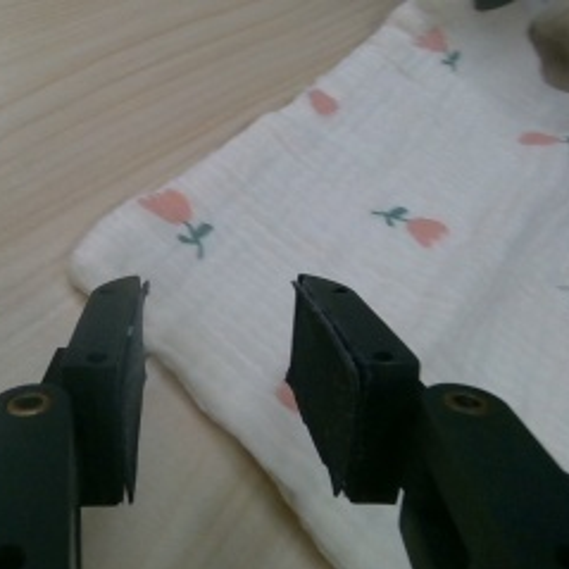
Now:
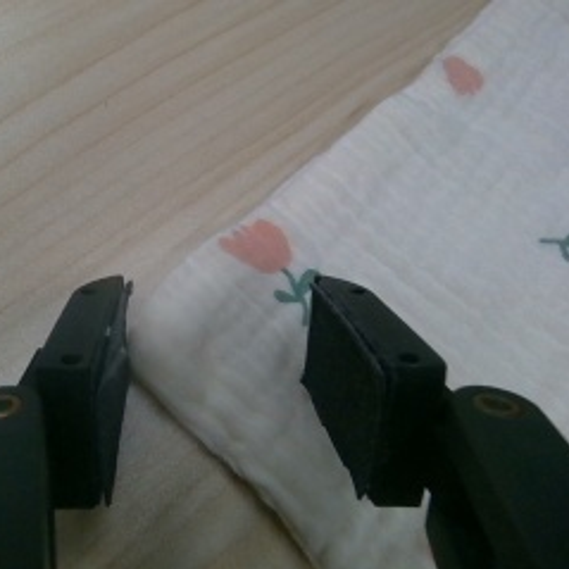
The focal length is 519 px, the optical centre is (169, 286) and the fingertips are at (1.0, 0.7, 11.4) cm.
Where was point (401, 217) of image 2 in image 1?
[272, 193]
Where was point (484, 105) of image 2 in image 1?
[337, 123]
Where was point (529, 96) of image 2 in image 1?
[371, 119]
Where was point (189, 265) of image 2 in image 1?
[116, 214]
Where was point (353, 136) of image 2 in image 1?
[241, 138]
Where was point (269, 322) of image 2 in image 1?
[174, 255]
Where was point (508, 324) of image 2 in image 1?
[345, 264]
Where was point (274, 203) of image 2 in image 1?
[181, 179]
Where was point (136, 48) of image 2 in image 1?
[83, 74]
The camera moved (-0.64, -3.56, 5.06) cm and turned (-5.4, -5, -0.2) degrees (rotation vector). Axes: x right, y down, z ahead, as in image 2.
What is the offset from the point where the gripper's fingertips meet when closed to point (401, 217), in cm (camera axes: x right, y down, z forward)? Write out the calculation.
Same point in image 1: (272, 193)
Lens distortion: small
With the camera's turn undone = (272, 193) rotated by (5.4, 5, 0.2) degrees = (323, 139)
Disparity in x = 323 - 401 = -78 px
Pixels from centre = 323 - 169 = 154 px
Depth = (focal length * move right - pixels from centre * move ahead) / disparity = (519 * (-0.64) - 154 * 5.06) / (-78) = (-332.16 - 779.24) / (-78) = -1111.4 / (-78) = 14.2 cm
Right of the camera = (x - centre x) * depth / focal length = (401 - 169) * 14.2 / 519 = 6.3 cm
Down from the camera = (y - centre y) * depth / focal length = (217 - 286) * 14.2 / 519 = -1.9 cm
From the fingertips = (right, down, depth) - fingertips = (6.3, -1.9, 14.2) - (1.0, 0.7, 11.4) = (5.3, -2.6, 2.8) cm
Between the fingers? no
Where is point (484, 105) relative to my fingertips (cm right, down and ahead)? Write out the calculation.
Same point in image 1: (337, 123)
Lens distortion: small
With the camera's turn undone = (337, 123) rotated by (5.4, 5, 0.2) degrees = (397, 61)
Disparity in x = 397 - 484 = -87 px
Pixels from centre = 397 - 169 = 228 px
Depth = (focal length * move right - pixels from centre * move ahead) / disparity = (519 * (-0.64) - 228 * 5.06) / (-87) = (-332.16 - 1153.68) / (-87) = -1485.84 / (-87) = 17.1 cm
Right of the camera = (x - centre x) * depth / focal length = (484 - 169) * 17.1 / 519 = 10.4 cm
Down from the camera = (y - centre y) * depth / focal length = (105 - 286) * 17.1 / 519 = -6.0 cm
From the fingertips = (right, down, depth) - fingertips = (10.4, -6.0, 17.1) - (1.0, 0.7, 11.4) = (9.4, -6.7, 5.7) cm
Between the fingers? no
